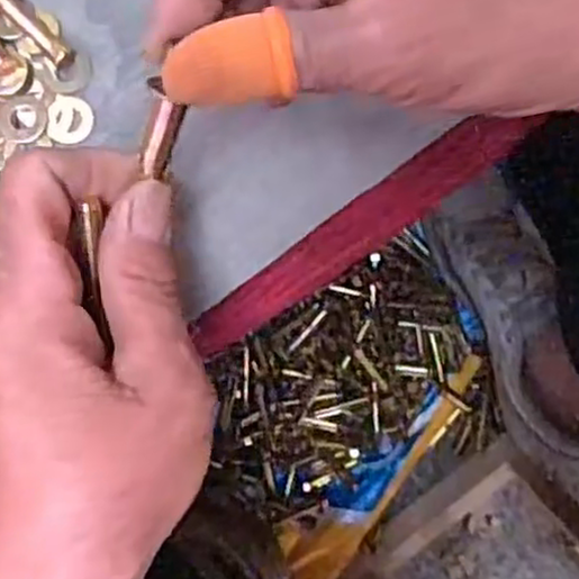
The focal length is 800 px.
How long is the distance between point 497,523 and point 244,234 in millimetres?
559

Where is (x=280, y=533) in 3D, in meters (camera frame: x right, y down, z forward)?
(-0.010, 0.202, 0.701)

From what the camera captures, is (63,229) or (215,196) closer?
(63,229)

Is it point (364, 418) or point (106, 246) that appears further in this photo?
point (364, 418)

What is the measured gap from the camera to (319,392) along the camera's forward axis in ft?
2.221

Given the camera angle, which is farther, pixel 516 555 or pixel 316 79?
pixel 516 555

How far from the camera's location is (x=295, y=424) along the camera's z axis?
0.695m

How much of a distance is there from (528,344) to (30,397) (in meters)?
0.487

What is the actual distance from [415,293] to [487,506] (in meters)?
0.194

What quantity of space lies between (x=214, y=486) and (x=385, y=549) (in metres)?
0.169

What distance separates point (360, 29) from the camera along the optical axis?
0.185m

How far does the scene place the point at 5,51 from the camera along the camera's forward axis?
255 millimetres

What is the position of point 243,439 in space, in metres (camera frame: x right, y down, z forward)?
(-0.040, 0.124, 0.690)

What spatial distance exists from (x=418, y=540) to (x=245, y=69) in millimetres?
605

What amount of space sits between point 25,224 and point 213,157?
0.278 ft

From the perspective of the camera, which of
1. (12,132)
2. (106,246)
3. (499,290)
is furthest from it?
(499,290)

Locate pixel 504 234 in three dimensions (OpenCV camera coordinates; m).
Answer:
(0.160, -0.043, 0.620)

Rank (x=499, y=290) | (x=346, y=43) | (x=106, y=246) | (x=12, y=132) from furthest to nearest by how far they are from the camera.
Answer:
(x=499, y=290)
(x=12, y=132)
(x=106, y=246)
(x=346, y=43)

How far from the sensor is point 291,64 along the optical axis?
0.193m

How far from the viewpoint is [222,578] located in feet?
2.047

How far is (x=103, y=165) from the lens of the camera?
220 mm

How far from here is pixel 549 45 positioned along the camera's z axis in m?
0.188

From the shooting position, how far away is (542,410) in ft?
2.034
